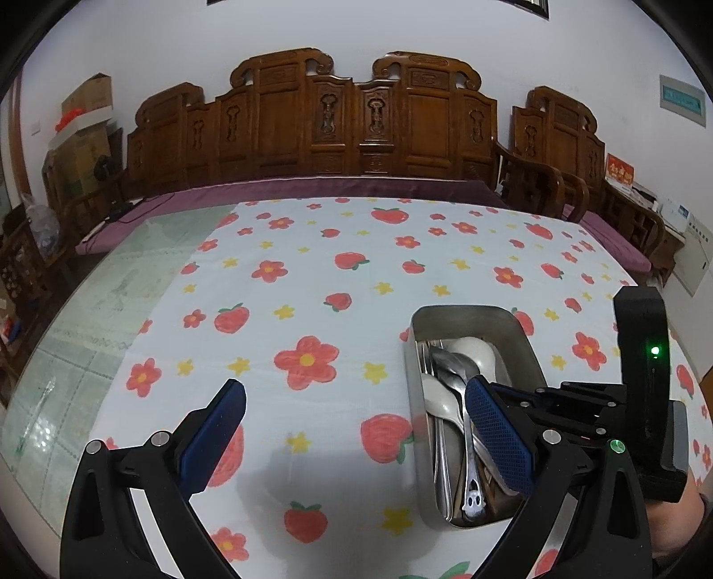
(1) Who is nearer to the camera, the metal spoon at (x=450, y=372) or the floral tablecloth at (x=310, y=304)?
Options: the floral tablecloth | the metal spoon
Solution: the metal spoon
